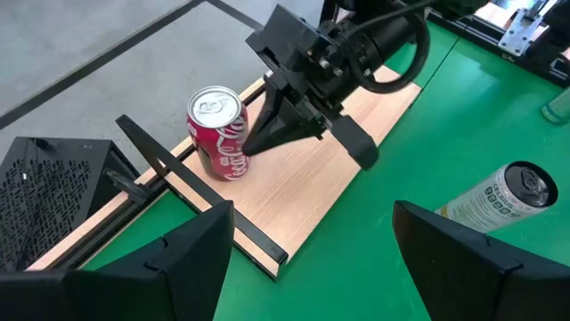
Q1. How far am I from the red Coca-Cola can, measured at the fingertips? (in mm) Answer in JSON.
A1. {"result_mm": 221}

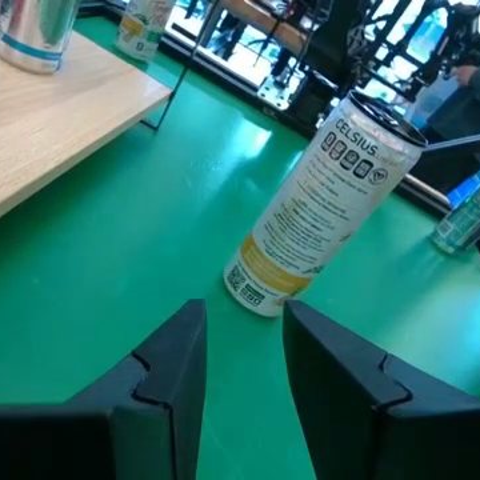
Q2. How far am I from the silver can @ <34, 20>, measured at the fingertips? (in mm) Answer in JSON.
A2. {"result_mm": 308}

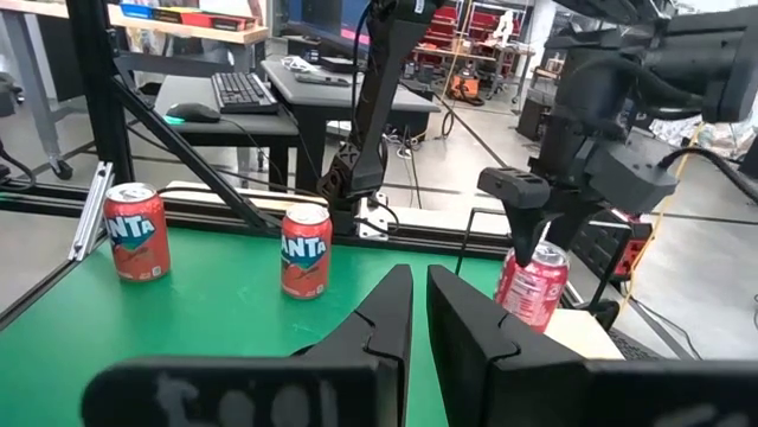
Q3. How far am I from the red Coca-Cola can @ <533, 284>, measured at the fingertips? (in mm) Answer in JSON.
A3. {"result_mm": 318}

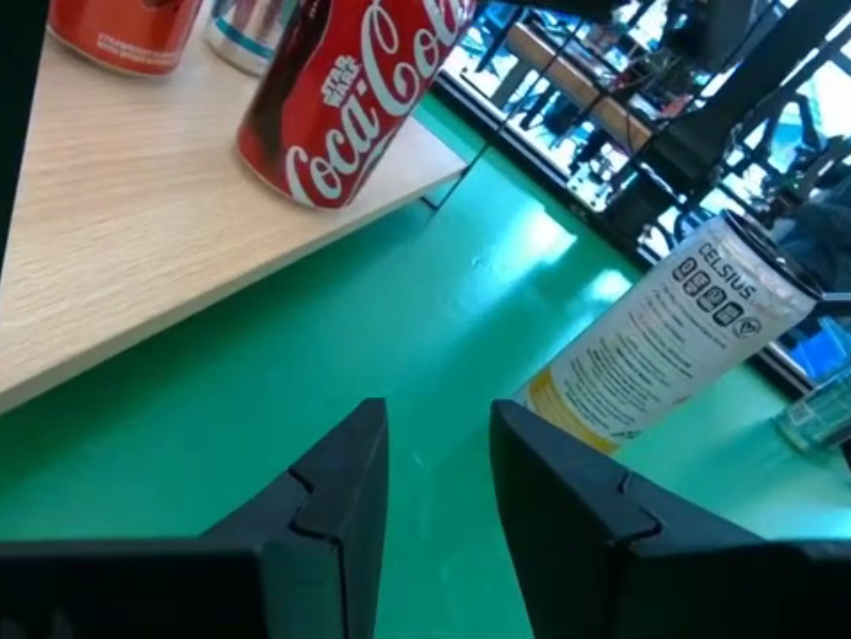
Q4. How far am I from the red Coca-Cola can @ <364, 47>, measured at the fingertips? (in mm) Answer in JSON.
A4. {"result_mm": 166}

